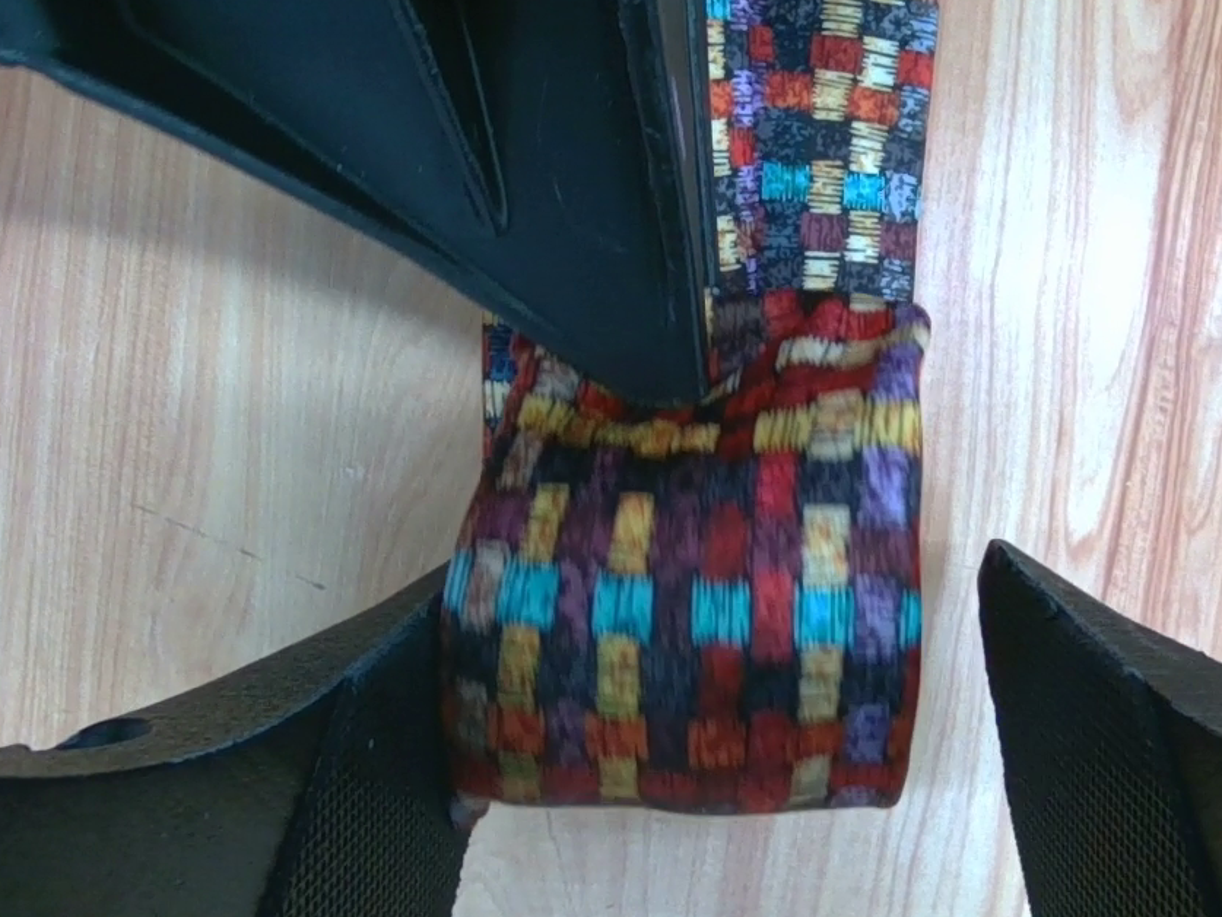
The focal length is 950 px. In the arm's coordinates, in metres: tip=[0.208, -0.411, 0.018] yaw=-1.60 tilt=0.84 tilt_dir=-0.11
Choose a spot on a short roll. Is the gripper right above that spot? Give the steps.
Short roll: at (685, 621)
Going straight down, the gripper lands at: (745, 563)
Gap right in the picture ≈ -0.010 m
Gap up in the picture ≈ 0.000 m
Picture right, in the arm's axes = (cos(yaw), sin(yaw)) = (cos(-1.60), sin(-1.60)) = (-0.029, -1.000)
Picture up, in the arm's axes = (-sin(yaw), cos(yaw)) = (1.000, -0.029)
Move = gap right · picture right + gap up · picture up = -0.010 · (-0.029, -1.000) + 0.000 · (1.000, -0.029) = (0.000, 0.010) m
Goal = tip + move = (0.208, -0.411) + (0.000, 0.010) = (0.208, -0.401) m
Length of the move = √(0.000² + 0.010²) = 0.010 m
Lined up (within 0.02 m)? 0.010 < 0.02, so yes
